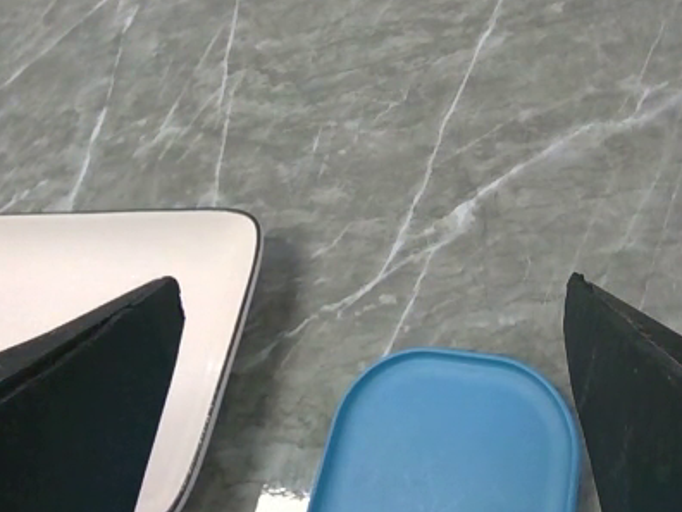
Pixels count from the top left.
the lid @ (434, 493) ↔ point (73, 361) distance = 0.194 m
depth to the lid @ (434, 493) = 0.266 m
point (328, 212) distance to camera = 0.364 m
